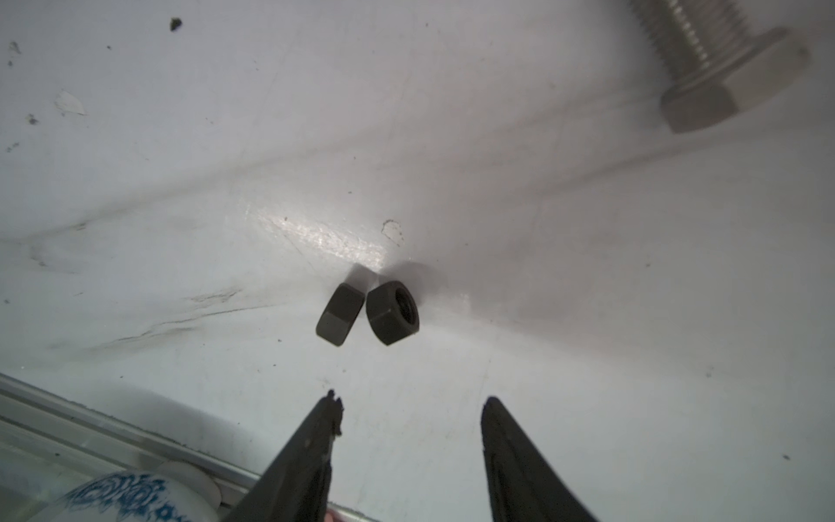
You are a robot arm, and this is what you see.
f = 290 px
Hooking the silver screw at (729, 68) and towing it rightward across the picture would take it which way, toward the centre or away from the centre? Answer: away from the centre
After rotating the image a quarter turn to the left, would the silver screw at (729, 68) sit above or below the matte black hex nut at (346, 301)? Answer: above
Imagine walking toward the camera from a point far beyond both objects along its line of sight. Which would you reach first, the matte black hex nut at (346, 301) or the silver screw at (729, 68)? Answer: the matte black hex nut
